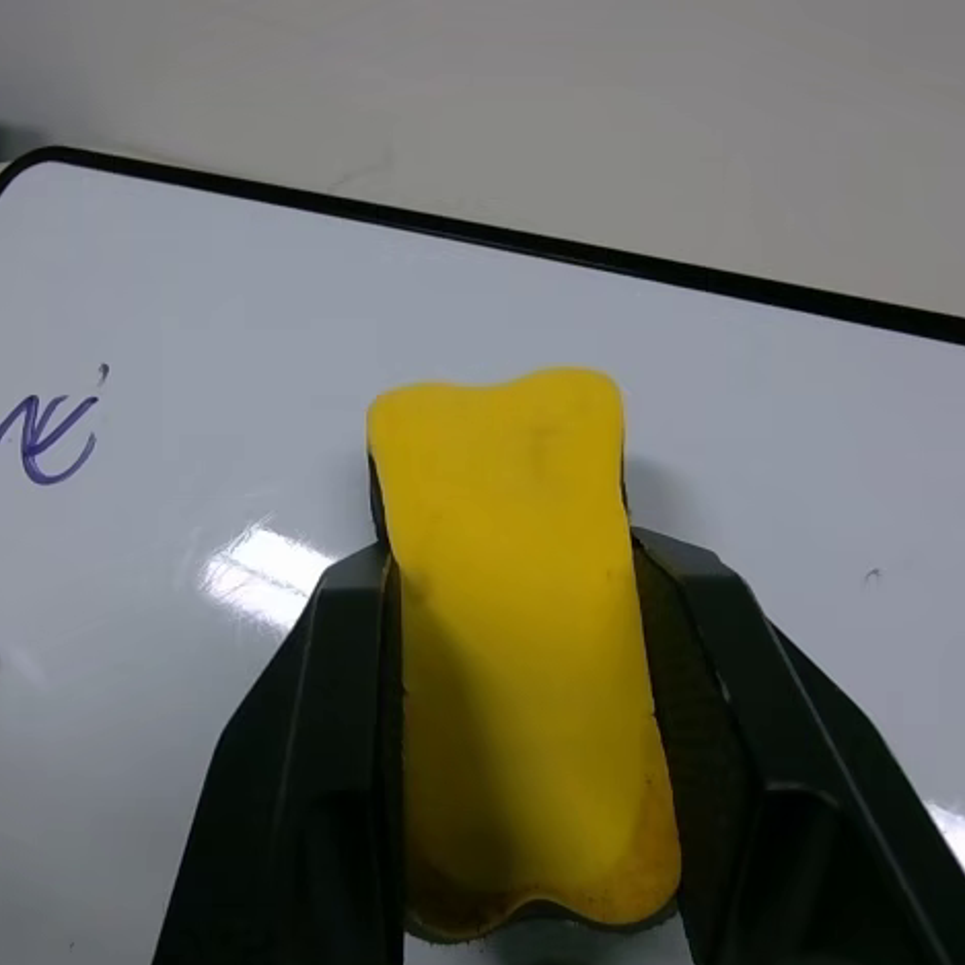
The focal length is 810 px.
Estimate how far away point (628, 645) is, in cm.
9.1
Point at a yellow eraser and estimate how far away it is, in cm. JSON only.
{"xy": [535, 787], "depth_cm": 8.6}
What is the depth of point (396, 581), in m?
0.094
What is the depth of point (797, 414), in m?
0.122
